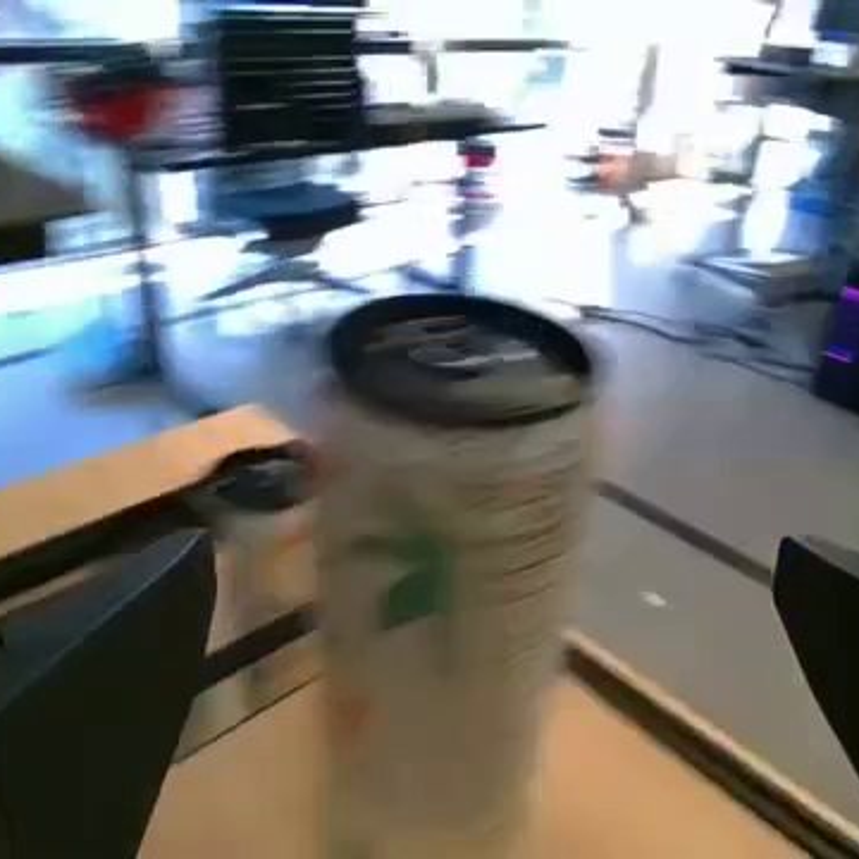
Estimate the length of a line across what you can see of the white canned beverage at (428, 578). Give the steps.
Physical size ≈ 6.4 cm
Endpoints: (318, 574), (566, 583)
Size in the image = √((566 - 318)² + (583 - 574)²) = 248 px
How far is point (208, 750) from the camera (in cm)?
37.1
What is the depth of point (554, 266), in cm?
378.5
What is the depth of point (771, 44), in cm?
308.1
